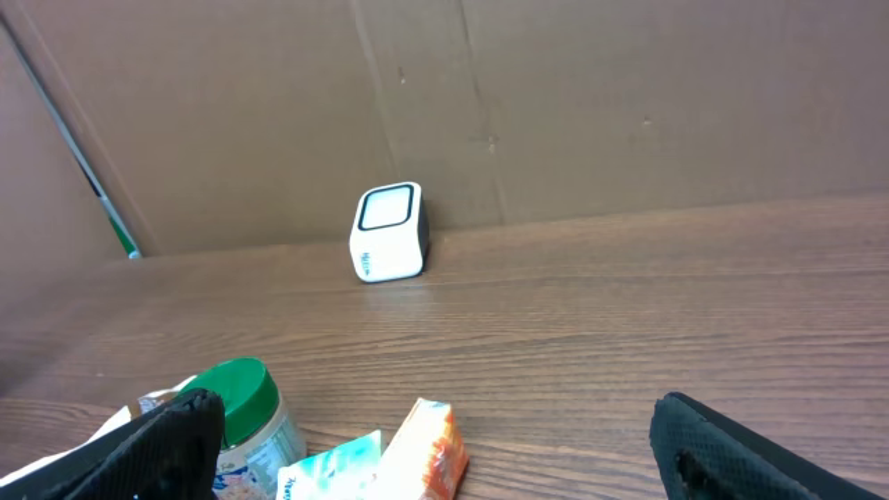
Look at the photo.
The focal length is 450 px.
the teal packet L/R	Left
side shift to align with the jar	Left 0.11m
fingertips to the jar along approach axis	0.14m
